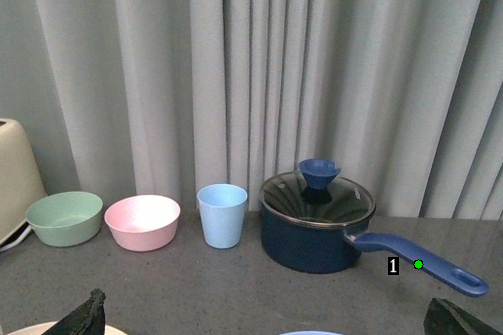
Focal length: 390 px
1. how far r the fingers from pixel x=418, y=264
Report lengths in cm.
About 39.5 centimeters.
